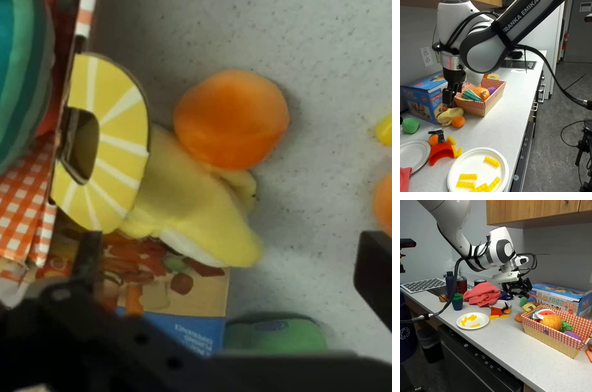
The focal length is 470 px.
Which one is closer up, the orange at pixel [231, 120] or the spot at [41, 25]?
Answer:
The spot at [41, 25]
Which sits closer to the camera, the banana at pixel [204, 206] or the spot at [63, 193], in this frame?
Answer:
The spot at [63, 193]
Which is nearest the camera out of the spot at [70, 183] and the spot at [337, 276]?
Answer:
The spot at [70, 183]
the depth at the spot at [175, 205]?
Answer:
25.8 centimeters
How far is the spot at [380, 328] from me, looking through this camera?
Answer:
36.8 centimeters
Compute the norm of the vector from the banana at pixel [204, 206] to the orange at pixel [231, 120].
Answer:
4.9 centimeters
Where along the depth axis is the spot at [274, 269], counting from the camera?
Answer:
34.8 centimeters
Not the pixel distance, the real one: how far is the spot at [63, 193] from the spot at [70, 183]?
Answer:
0.8 centimeters
